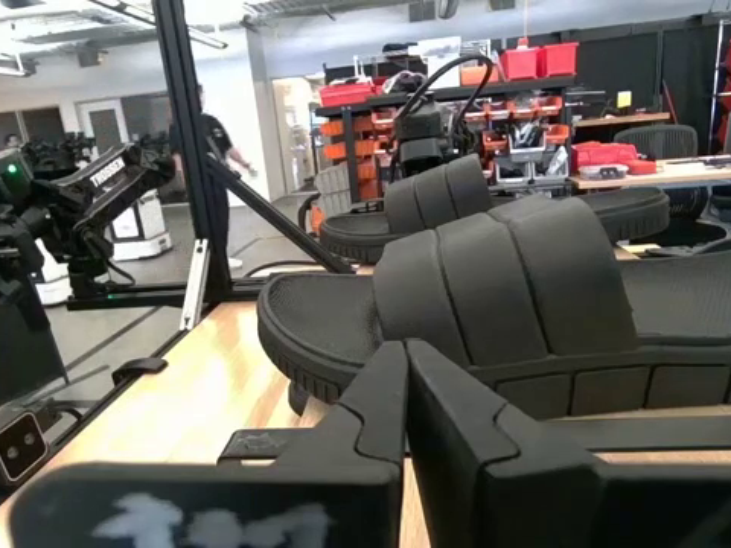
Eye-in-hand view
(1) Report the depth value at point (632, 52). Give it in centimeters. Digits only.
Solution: 341.9
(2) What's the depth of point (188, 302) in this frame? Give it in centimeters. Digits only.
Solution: 69.5
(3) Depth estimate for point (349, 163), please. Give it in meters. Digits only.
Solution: 2.356
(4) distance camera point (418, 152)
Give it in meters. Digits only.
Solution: 0.578
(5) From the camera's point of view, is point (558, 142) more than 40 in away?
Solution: yes
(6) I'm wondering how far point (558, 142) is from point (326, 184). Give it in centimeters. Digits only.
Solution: 107.8
